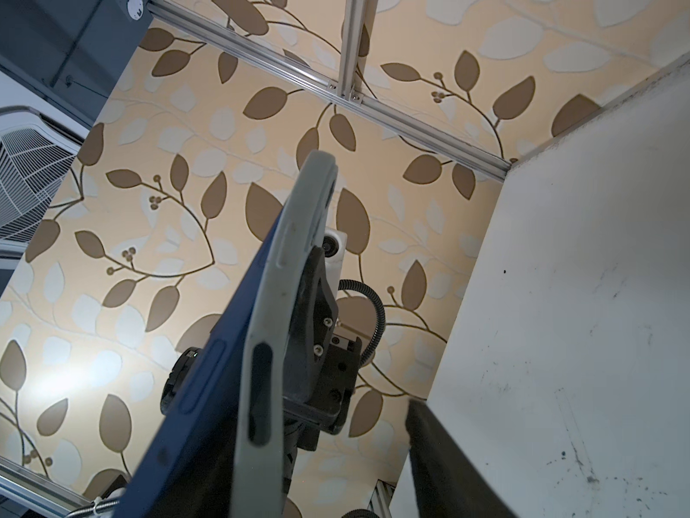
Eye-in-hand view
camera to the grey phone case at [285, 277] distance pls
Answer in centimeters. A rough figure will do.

Roughly 8 centimetres.

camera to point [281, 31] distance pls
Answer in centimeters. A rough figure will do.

Roughly 60 centimetres.

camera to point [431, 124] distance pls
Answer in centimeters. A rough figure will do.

Roughly 68 centimetres.

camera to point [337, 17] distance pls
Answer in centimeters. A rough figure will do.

Roughly 52 centimetres.

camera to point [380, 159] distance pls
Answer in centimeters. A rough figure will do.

Roughly 70 centimetres.

